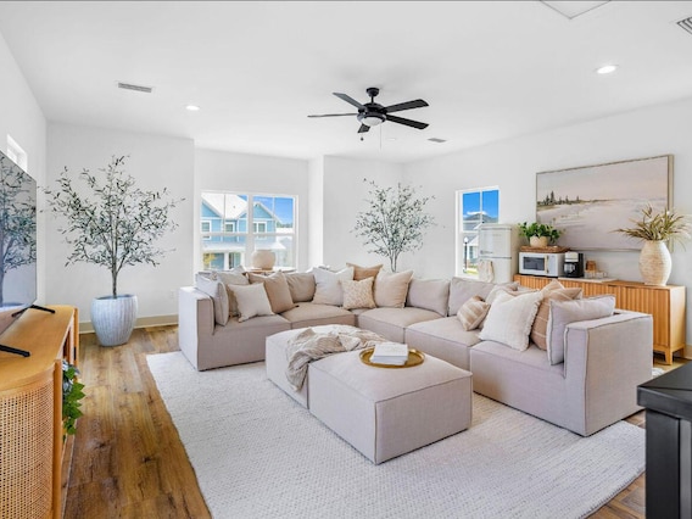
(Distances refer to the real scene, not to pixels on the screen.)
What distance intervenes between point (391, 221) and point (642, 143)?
3.71 meters

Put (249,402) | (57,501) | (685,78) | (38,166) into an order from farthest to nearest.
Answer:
(38,166)
(685,78)
(249,402)
(57,501)

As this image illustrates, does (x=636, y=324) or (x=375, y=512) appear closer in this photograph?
(x=375, y=512)

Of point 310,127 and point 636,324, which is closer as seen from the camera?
point 636,324

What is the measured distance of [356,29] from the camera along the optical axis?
9.27 ft

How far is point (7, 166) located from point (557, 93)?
4.42 metres

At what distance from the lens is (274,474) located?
2.17m

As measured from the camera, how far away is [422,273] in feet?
24.7

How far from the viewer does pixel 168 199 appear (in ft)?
19.2

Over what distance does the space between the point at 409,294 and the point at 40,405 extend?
12.1 feet

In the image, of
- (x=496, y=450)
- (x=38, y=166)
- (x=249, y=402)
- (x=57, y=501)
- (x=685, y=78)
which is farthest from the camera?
(x=38, y=166)

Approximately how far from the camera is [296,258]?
7426mm

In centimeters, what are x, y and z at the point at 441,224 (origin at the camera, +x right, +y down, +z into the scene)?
(166, -60, 716)

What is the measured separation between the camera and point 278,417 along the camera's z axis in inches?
112

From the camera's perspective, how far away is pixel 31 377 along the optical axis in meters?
1.56

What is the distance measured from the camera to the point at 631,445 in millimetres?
2457

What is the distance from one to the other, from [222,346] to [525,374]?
263cm

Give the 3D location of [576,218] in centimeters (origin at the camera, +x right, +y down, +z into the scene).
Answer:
(289, -51, 516)

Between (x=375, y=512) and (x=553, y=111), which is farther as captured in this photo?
(x=553, y=111)

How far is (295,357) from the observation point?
294 centimetres

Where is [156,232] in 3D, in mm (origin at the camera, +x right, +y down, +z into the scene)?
(-2637, -382, 5734)

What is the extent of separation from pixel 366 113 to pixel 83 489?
3.30 meters

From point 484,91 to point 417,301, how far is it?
2.27 meters
